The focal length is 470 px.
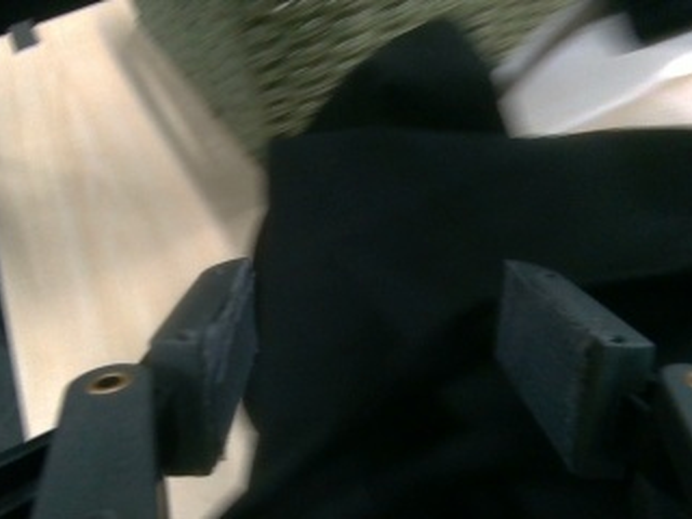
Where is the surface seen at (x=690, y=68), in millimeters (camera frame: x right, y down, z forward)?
(217, -121, 300)

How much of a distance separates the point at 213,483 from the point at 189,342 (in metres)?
0.136

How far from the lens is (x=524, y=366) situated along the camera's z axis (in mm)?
91

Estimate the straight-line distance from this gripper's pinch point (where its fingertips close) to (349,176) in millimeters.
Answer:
83

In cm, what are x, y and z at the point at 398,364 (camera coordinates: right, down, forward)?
(1.6, 3.2, 14.3)

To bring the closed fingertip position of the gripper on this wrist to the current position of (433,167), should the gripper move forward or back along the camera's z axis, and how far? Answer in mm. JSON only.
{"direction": "forward", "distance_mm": 70}

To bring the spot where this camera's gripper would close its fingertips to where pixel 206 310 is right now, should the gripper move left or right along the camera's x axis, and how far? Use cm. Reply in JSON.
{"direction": "left", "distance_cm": 2.9}

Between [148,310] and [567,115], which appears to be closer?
[148,310]

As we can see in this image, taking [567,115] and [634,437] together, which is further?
[567,115]

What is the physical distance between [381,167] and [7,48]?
15.53 inches

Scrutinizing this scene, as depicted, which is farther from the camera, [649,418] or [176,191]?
[176,191]

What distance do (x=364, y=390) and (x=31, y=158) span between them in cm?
29.1

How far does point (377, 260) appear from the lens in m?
0.170

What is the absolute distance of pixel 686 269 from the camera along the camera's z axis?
154mm

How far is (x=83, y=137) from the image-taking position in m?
0.313

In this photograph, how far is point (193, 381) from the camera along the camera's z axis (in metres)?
0.070

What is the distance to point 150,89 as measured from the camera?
33.7 centimetres

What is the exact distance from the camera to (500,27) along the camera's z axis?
0.290 metres

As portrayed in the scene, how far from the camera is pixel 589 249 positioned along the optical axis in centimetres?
16.6

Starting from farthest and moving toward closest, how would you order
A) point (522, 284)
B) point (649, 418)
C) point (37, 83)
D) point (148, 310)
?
point (37, 83) > point (148, 310) > point (522, 284) > point (649, 418)

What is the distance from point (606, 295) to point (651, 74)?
0.217 metres

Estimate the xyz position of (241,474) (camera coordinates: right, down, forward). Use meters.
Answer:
(-0.041, 0.084, 0.181)

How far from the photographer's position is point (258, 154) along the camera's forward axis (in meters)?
0.277

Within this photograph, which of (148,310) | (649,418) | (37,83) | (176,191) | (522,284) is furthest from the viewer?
(37,83)

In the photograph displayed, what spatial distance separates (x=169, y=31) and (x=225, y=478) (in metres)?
0.294

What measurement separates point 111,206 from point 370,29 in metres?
0.179

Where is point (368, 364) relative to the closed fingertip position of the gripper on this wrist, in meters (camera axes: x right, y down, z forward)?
(0.002, 0.026, 0.035)
